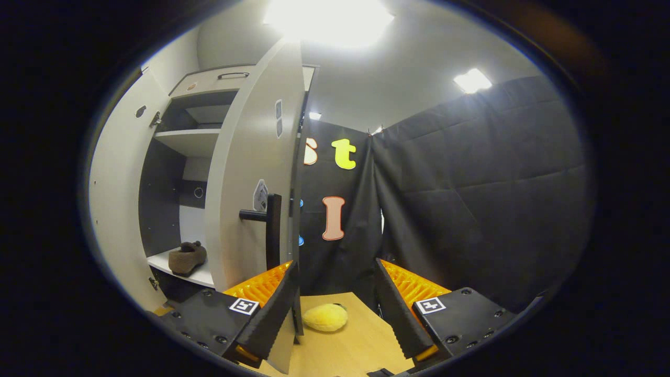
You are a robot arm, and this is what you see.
From the camera's point of view, which is nearer: the spot at pixel (466, 213) or the spot at pixel (313, 184)?
Answer: the spot at pixel (466, 213)
Tell me the distance from the viewpoint to the spot at pixel (342, 199). In centimeters, please.
Answer: 105.6 centimetres
What's the straight distance from the spot at pixel (405, 174) over to the spot at pixel (302, 251)? In centimeters, please.
Answer: 78.9 centimetres
the depth at the spot at pixel (336, 173)? In centimeters, please.
Answer: 108.8 centimetres
distance camera the spot at pixel (405, 174)
In centimeters, please.
Answer: 91.2 centimetres
